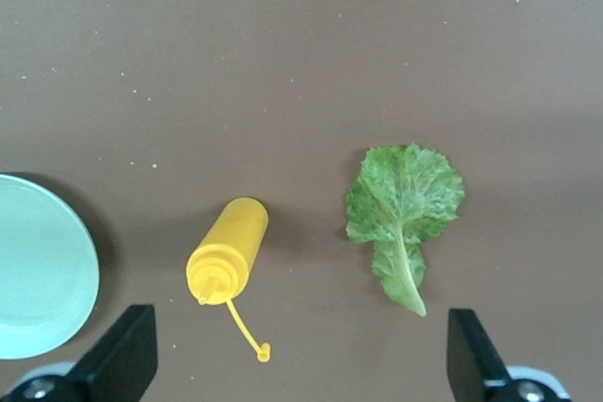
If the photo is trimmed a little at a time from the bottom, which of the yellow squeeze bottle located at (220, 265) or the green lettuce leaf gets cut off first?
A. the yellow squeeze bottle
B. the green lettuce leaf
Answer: A.
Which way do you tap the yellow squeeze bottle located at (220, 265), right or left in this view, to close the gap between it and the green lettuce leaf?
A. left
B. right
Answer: B.
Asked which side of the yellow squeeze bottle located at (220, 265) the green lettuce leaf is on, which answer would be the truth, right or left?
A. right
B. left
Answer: A.
